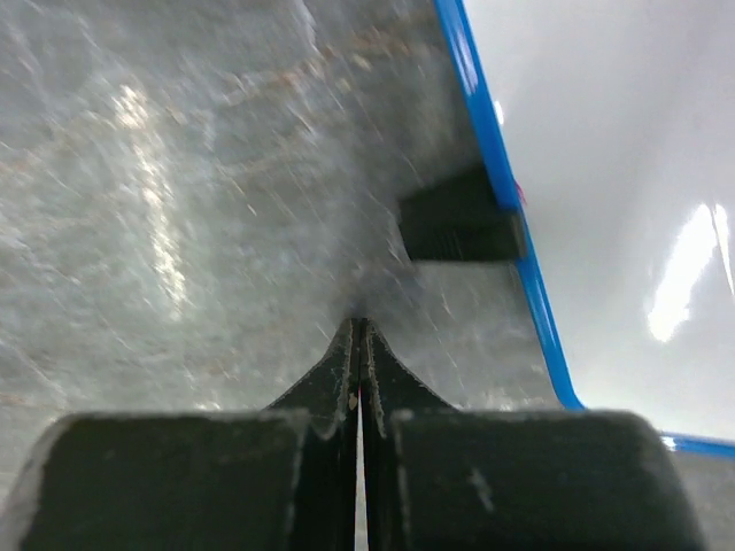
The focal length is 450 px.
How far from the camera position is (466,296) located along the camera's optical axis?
151 millimetres

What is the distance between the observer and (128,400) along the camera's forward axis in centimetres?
15.8

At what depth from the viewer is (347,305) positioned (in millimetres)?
149

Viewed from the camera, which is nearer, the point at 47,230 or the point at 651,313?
the point at 47,230

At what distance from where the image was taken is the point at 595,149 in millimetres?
133

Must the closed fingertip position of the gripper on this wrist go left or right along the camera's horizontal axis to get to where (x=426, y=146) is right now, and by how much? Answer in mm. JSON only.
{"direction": "right", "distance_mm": 20}

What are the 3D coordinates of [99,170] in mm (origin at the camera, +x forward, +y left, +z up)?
(123, 74, 29)

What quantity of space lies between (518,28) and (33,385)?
0.188 m

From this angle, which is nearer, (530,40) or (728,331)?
(530,40)

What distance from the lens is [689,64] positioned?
0.409 feet

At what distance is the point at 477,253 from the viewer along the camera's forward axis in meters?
0.126

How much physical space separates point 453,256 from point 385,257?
2.3 centimetres

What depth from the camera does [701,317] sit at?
0.164 m

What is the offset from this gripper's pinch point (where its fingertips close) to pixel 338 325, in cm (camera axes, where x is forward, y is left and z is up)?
(0.3, 0.7, 0.2)

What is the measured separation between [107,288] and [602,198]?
0.157 metres

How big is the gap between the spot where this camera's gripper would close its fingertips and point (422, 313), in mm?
22

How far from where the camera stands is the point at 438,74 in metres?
0.120

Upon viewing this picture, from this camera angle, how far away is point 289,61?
116 millimetres

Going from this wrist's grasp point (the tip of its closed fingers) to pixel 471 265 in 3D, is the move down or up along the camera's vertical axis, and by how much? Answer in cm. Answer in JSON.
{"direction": "up", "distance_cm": 2.2}

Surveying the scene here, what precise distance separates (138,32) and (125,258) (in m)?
0.063

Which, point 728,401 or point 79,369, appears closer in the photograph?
point 79,369

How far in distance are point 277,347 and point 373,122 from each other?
8.0cm

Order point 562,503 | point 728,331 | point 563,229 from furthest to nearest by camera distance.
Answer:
point 728,331 → point 563,229 → point 562,503

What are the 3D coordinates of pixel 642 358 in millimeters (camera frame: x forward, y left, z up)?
(169, -106, -31)

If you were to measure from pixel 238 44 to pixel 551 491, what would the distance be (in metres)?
0.119

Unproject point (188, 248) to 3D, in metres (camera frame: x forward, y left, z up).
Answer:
(0.136, 0.053, 0.008)

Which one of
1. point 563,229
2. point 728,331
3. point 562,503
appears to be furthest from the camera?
point 728,331
